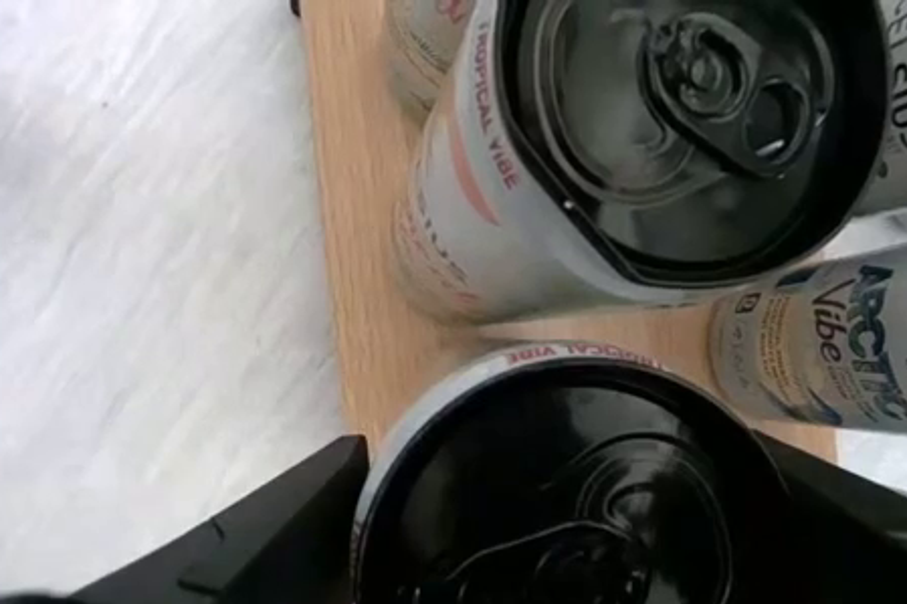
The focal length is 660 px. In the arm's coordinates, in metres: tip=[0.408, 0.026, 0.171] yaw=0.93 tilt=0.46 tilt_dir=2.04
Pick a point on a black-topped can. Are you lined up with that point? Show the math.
Black-topped can: at (578, 544)
Spot straight below the gripper: (547, 472)
Gap right in the picture: about -0.004 m
Gap up in the picture: about -0.007 m
Picture right, in the arm's axes = (cos(yaw), sin(yaw)) = (cos(0.93), sin(0.93)) = (0.598, 0.802)
Picture up, in the arm's axes = (-sin(yaw), cos(yaw)) = (-0.802, 0.598)
Move = gap right * picture right + gap up * picture up = -0.004 * (0.598, 0.802) + (-0.007) * (-0.802, 0.598) = (0.003, -0.007) m
Target = tip + move = (0.408, 0.026) + (0.003, -0.007) = (0.411, 0.019) m
Length of the move = sqrt(0.003^2 + (-0.007)^2) = 0.008 m
Lined up (within 0.02 m)? 0.008 < 0.02, so yes
